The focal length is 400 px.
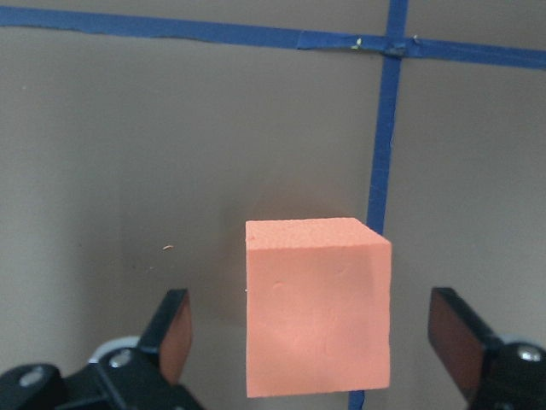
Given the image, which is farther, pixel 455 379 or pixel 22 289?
pixel 22 289

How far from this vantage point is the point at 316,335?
6.30 inches

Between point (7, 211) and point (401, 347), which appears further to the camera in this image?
point (401, 347)

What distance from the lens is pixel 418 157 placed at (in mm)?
215

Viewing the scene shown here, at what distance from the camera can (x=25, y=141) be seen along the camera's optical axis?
19.6 cm

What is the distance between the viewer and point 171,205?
0.679 feet

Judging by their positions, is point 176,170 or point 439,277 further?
point 439,277

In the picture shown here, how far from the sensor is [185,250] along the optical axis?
211 mm

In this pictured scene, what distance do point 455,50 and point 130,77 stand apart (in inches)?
6.60

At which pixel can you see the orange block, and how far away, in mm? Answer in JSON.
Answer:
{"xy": [317, 308], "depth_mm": 159}

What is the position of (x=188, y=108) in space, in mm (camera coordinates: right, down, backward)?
(-46, -48, -201)

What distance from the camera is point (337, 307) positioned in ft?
0.523

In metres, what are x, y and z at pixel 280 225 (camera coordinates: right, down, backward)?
(0.000, 0.011, -0.198)

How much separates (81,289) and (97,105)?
3.76 inches

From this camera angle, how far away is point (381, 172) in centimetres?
21.4

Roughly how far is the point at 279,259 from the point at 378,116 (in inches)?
3.98

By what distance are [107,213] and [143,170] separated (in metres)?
0.030

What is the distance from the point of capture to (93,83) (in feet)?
0.642
